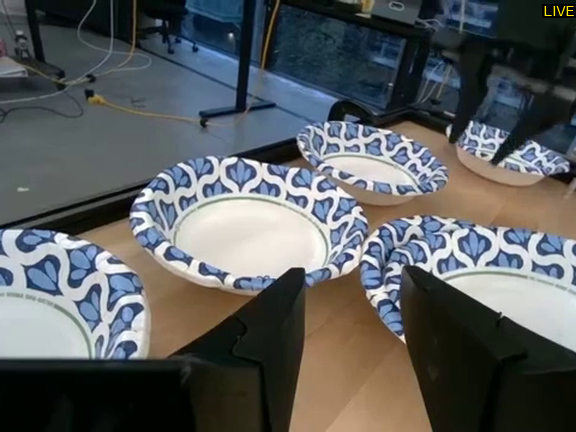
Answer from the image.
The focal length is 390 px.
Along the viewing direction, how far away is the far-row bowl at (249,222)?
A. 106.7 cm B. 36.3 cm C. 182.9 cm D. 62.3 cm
B. 36.3 cm
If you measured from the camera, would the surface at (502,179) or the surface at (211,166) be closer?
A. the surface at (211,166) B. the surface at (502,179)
A. the surface at (211,166)
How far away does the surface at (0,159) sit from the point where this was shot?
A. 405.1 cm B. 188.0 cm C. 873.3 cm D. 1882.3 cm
B. 188.0 cm
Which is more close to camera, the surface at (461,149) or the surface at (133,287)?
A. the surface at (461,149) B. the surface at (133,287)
B. the surface at (133,287)
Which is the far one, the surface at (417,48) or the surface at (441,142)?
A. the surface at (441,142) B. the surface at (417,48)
B. the surface at (417,48)
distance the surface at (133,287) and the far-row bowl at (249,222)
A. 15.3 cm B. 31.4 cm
A. 15.3 cm
